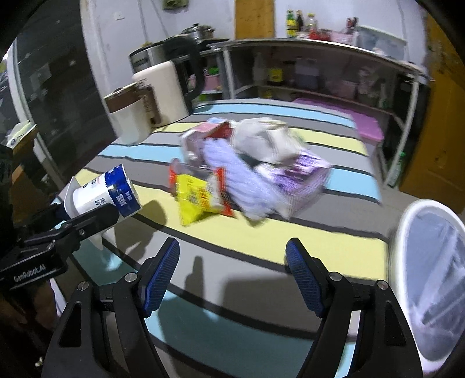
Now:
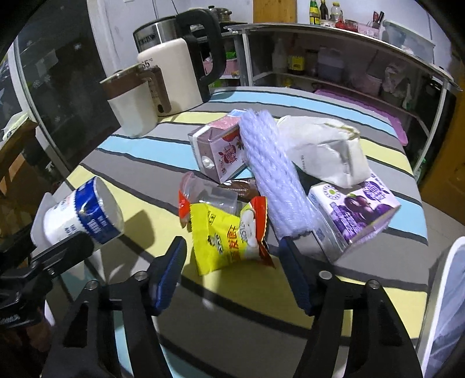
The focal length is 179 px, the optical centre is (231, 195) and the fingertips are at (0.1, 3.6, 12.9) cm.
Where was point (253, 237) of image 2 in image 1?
[217, 192]
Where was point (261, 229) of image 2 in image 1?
[221, 187]
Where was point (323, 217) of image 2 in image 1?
[266, 183]
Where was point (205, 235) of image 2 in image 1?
[186, 196]
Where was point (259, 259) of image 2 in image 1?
[223, 206]
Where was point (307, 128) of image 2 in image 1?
[247, 126]
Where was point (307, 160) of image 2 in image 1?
[248, 148]
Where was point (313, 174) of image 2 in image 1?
[254, 157]
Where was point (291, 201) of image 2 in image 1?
[243, 179]
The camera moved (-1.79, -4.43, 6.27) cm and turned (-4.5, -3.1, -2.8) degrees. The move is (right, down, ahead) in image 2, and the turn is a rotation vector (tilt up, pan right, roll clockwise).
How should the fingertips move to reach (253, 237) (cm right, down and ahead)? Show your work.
In image 1: (217, 192)
Lens distortion: small
Without the rotation = (217, 192) rotated by (4.5, 3.1, 2.8) degrees = (227, 177)
Disparity in y = 177 − 237 = -60 px
Pixels from centre = 177 − 195 = -18 px
Depth = (focal length × move down − pixels from centre × move ahead) / disparity = (179 × (-4.43) − (-18) × 6.27) / (-60) = (-792.97 − (-112.86)) / (-60) = -680.11 / (-60) = 11.3 cm
Right of the camera = (x − centre x) × depth / focal length = (253 − 231) × 11.3 / 179 = 1.4 cm
Down from the camera = (y − centre y) × depth / focal length = (237 − 195) × 11.3 / 179 = 2.7 cm
From the fingertips = (right, down, depth) − fingertips = (1.4, 2.7, 11.3) − (0.1, 3.6, 12.9) = (1.3, -0.9, -1.6) cm
Would closing now pinch that exact spot? maybe
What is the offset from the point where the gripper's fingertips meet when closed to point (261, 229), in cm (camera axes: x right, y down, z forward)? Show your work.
In image 1: (221, 187)
Lens distortion: small
Without the rotation = (221, 187) rotated by (4.5, 3.1, 2.8) degrees = (231, 173)
Disparity in y = 173 − 229 = -56 px
Pixels from centre = 173 − 195 = -22 px
Depth = (focal length × move down − pixels from centre × move ahead) / disparity = (179 × (-4.43) − (-22) × 6.27) / (-56) = (-792.97 − (-137.94)) / (-56) = -655.03 / (-56) = 11.7 cm
Right of the camera = (x − centre x) × depth / focal length = (261 − 231) × 11.7 / 179 = 2.0 cm
Down from the camera = (y − centre y) × depth / focal length = (229 − 195) × 11.7 / 179 = 2.2 cm
From the fingertips = (right, down, depth) − fingertips = (2.0, 2.2, 11.7) − (0.1, 3.6, 12.9) = (1.9, -1.4, -1.2) cm
Would closing now pinch that exact spot? maybe
